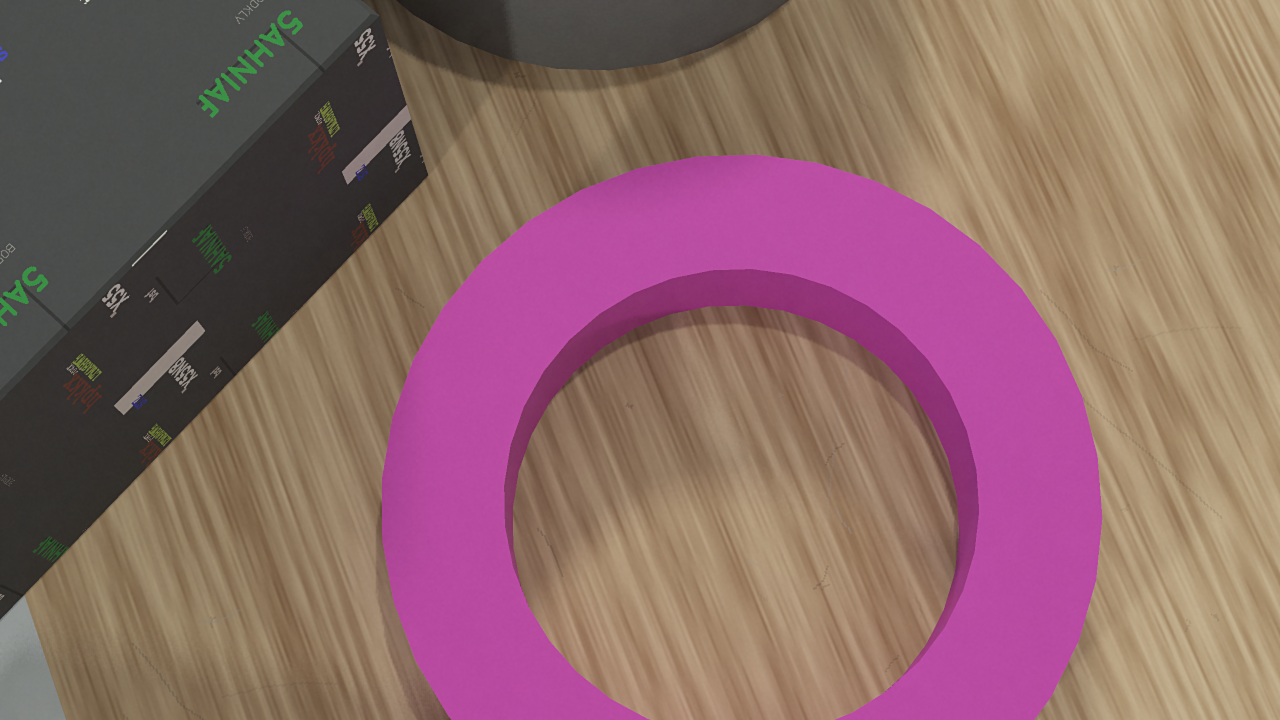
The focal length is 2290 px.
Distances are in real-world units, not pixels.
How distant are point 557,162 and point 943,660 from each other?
0.367 ft

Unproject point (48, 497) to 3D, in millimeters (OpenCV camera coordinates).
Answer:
(-93, 22, 361)

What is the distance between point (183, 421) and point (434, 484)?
0.167 feet

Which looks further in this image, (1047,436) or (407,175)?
(407,175)

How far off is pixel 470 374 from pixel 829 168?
68 mm

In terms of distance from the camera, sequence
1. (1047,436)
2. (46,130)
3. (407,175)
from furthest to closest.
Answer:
(407,175), (1047,436), (46,130)

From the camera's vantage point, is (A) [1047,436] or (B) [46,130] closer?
(B) [46,130]

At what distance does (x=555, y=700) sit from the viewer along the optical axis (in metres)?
0.36

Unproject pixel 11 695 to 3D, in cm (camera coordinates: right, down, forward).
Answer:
(-10.5, 5.6, 38.3)

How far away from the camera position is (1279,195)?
40.2cm

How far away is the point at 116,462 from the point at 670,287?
9.6 centimetres

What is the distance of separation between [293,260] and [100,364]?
47mm

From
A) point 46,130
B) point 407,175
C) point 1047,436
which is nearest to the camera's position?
point 46,130

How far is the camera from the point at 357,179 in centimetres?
37.3

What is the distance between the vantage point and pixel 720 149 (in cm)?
40.4

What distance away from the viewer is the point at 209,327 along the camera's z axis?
36.6 cm

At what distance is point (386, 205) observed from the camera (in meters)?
0.40

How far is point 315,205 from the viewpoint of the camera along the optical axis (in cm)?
36.5

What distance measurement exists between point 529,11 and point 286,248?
0.06 metres

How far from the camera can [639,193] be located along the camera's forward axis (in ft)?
1.24

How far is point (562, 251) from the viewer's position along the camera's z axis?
375 millimetres

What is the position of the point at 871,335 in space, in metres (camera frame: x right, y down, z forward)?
(0.039, -0.004, 0.387)
